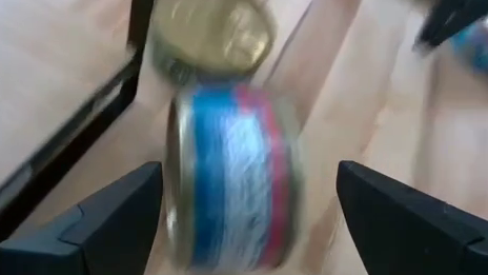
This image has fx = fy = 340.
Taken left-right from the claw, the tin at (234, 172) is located 6 mm to the left.
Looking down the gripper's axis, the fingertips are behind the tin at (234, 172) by 14 mm.
